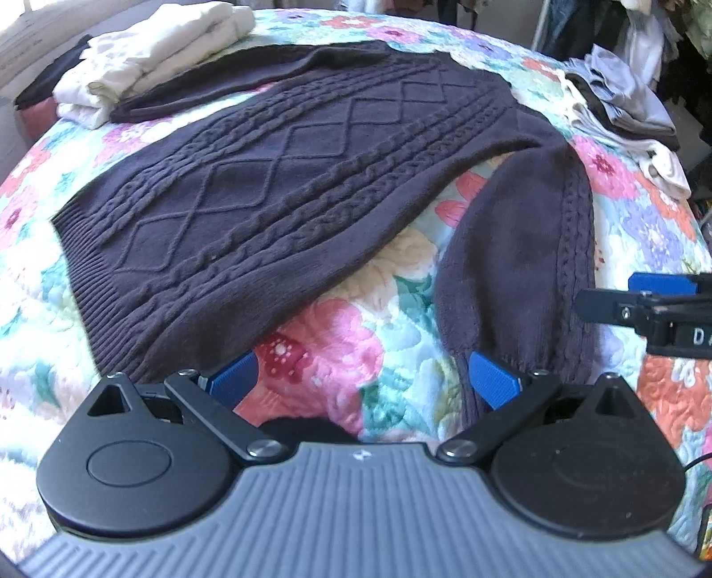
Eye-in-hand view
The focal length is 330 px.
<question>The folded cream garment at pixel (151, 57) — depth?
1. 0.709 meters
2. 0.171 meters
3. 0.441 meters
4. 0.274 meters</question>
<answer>3</answer>
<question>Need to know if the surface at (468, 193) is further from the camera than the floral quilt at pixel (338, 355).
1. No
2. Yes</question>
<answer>2</answer>
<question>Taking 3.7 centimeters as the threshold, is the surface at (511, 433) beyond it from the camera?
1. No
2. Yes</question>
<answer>2</answer>
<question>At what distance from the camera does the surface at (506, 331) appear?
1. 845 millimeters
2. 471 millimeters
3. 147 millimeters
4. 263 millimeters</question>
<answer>4</answer>
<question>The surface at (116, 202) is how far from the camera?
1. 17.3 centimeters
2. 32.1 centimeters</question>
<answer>2</answer>
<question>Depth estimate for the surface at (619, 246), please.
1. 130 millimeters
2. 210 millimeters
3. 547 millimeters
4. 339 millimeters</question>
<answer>4</answer>
